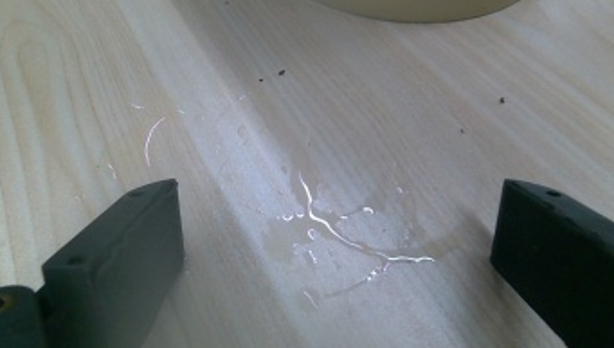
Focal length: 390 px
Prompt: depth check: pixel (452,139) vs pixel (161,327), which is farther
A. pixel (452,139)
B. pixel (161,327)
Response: A.

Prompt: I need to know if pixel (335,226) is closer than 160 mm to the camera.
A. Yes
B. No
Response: A.

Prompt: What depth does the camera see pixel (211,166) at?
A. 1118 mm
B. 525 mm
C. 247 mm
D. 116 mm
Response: D.

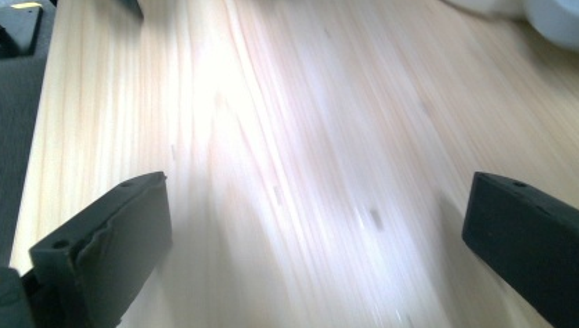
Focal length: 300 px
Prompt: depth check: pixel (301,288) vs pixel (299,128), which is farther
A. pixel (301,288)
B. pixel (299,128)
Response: B.

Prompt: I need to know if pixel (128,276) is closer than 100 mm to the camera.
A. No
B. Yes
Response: B.

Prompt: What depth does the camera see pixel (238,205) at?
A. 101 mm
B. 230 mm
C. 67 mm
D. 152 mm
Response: A.

